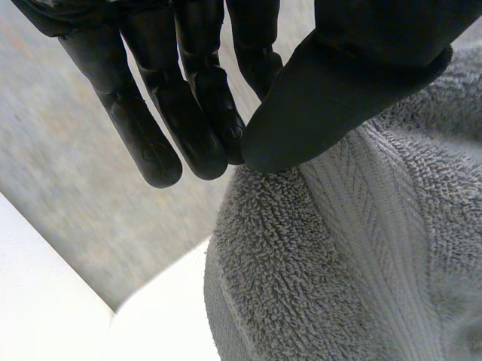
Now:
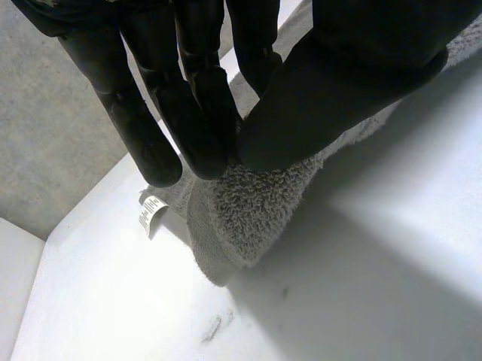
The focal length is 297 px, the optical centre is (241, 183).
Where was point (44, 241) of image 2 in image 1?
[113, 312]
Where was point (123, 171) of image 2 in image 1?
[198, 263]
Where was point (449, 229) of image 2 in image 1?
out of view
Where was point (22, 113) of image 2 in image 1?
[128, 199]
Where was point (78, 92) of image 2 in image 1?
[174, 187]
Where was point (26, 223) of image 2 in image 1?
[104, 292]
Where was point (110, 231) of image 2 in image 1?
[184, 330]
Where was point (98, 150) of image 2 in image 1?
[178, 237]
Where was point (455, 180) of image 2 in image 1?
out of view
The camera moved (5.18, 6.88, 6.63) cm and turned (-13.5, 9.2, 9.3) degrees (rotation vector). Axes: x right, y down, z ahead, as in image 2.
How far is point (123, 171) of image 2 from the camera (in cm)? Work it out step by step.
Same point in image 1: (198, 263)
Lens distortion: small
With the camera's turn undone = (198, 263) rotated by (13.5, -9.2, -9.3) degrees = (158, 202)
Disparity in x = 158 - 123 = 35 px
Pixels from centre = 158 - 241 = -83 px
Depth = (focal length * move right - pixels from centre * move ahead) / disparity = (297 * 5.18 - (-83) * 6.63) / 35 = (1538.46 - (-550.29)) / 35 = 2088.75 / 35 = 59.7 cm
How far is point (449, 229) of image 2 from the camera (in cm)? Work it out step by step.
Same point in image 1: out of view, so can't triangulate
Depth: about 13.5 cm
